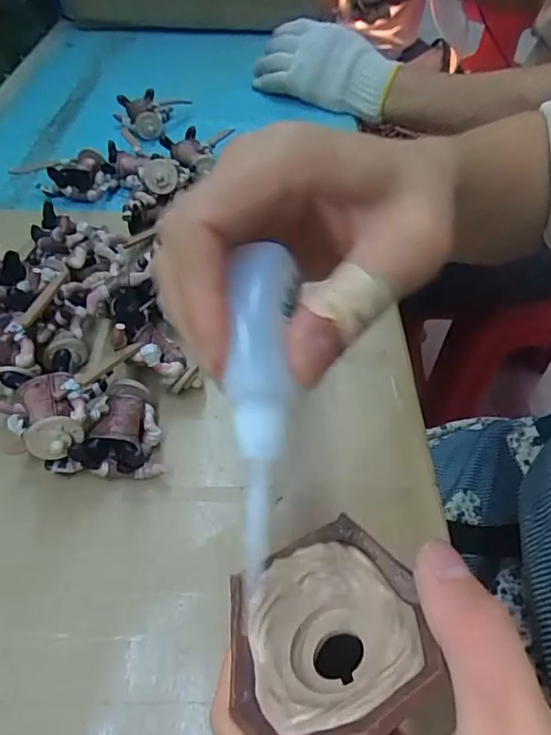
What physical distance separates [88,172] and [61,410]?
279 mm

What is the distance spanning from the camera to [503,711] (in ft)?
0.405

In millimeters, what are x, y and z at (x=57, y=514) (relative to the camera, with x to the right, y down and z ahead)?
(-116, 78, 272)

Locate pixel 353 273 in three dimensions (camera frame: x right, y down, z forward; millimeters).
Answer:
(24, -29, 155)

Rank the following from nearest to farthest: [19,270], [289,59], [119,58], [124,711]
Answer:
[124,711] < [19,270] < [289,59] < [119,58]

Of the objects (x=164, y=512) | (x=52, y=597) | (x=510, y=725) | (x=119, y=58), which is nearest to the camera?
(x=510, y=725)

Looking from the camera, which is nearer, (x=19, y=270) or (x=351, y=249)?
(x=351, y=249)

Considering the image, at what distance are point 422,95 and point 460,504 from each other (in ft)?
1.399

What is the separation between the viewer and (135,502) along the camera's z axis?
27.7cm

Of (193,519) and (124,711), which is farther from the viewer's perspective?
(193,519)

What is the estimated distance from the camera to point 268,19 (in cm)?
74.9

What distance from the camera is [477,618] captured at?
135 millimetres

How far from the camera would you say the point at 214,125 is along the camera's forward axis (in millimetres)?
588

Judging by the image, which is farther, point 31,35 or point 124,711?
point 31,35

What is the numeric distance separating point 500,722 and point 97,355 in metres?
0.297

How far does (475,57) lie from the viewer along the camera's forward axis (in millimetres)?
2139

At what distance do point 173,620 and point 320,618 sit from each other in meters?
0.104

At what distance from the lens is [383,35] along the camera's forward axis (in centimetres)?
118.5

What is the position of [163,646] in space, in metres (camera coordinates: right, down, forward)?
(-0.051, 0.127, 0.232)

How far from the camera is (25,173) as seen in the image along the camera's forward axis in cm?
45.3

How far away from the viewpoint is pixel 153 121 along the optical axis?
53.3 centimetres

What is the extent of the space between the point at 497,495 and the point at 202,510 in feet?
0.848

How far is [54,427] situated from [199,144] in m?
0.339
